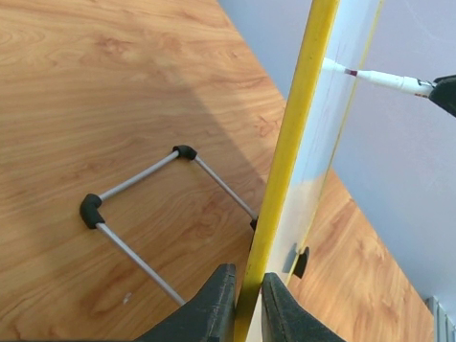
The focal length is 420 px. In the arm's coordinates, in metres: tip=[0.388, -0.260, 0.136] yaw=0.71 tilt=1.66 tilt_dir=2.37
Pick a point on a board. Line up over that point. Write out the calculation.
Board: at (328, 42)
Spot straight below the gripper: (247, 277)
Offset right in the picture: about -0.040 m, after correcting for the viewing angle (in raw pixels, the point is right of the landing spot)
Offset up in the picture: about 0.007 m
Picture right, in the arm's axes = (cos(yaw), sin(yaw)) = (cos(0.71), sin(0.71)) = (0.758, 0.652)
Picture up, in the arm's axes = (-sin(yaw), cos(yaw)) = (-0.652, 0.758)
Move = offset right * picture right + offset up * picture up = -0.040 * (0.758, 0.652) + 0.007 * (-0.652, 0.758) = (-0.035, -0.021) m
Goal = tip + move = (0.388, -0.260) + (-0.035, -0.021) = (0.353, -0.281) m
Distance to move = sqrt((-0.035)^2 + (-0.021)^2) = 0.041 m
Lined up to begin with (within 0.02 m)? 0.041 >= 0.02, so no
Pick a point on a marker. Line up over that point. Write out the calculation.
Marker: at (410, 85)
Spot straight below the gripper: (247, 277)
Offset right in the picture: about 0.068 m
Offset up in the picture: about 0.155 m
Picture right, in the arm's axes = (cos(yaw), sin(yaw)) = (cos(0.71), sin(0.71)) = (0.758, 0.652)
Picture up, in the arm's axes = (-sin(yaw), cos(yaw)) = (-0.652, 0.758)
Move = offset right * picture right + offset up * picture up = 0.068 * (0.758, 0.652) + 0.155 * (-0.652, 0.758) = (-0.050, 0.162) m
Goal = tip + move = (0.388, -0.260) + (-0.050, 0.162) = (0.338, -0.098) m
Distance to move = sqrt((-0.050)^2 + 0.162^2) = 0.170 m
Lined up to begin with (within 0.02 m)? 0.170 >= 0.02, so no
